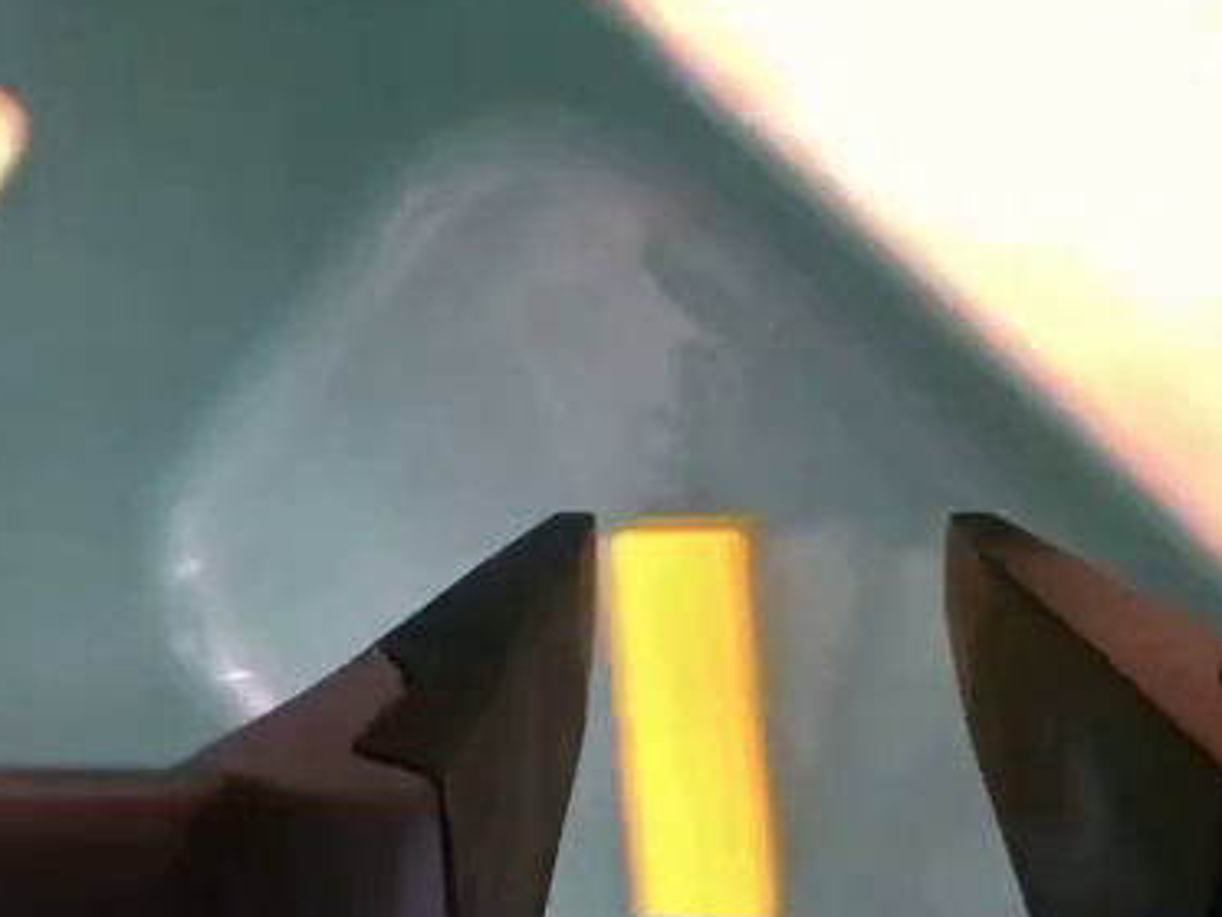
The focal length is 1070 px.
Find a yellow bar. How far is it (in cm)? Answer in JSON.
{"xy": [698, 810], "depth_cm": 18.9}
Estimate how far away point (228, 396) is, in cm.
21.6
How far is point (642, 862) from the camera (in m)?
0.19
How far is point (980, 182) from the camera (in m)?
0.19
